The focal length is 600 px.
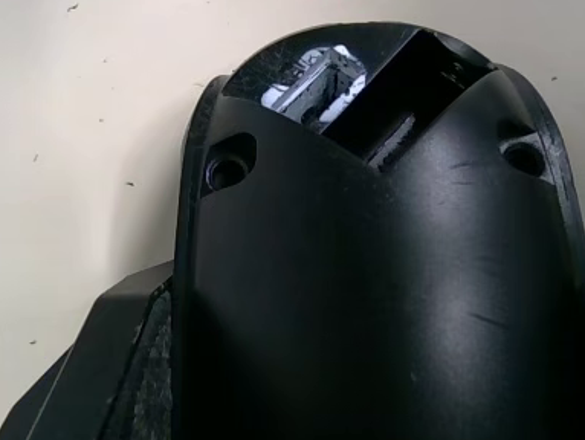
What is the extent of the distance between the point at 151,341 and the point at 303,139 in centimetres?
3.5

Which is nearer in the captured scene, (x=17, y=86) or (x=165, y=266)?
(x=165, y=266)

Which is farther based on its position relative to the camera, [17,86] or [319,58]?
[17,86]

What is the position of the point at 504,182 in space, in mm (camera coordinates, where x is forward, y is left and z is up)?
(83, -30, 5)

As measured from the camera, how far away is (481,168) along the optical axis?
0.275 feet

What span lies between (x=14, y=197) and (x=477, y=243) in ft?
0.292

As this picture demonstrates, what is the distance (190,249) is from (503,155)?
4.6cm

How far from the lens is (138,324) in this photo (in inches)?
2.86

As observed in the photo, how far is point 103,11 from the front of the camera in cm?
13.8

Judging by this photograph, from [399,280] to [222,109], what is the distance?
0.038 metres

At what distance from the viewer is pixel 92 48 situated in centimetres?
13.3

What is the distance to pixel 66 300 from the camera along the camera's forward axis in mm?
109

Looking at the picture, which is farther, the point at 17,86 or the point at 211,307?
the point at 17,86

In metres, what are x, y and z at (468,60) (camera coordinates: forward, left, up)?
(0.097, -0.029, 0.026)

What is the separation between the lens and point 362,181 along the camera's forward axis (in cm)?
8.3

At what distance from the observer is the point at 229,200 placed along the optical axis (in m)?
0.085

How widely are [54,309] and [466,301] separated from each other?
0.238ft

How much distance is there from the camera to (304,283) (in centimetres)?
7.8

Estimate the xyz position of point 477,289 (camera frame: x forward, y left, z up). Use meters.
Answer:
(0.077, -0.024, -0.009)

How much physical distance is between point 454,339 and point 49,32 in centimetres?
11.3

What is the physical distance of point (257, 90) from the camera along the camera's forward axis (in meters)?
0.093
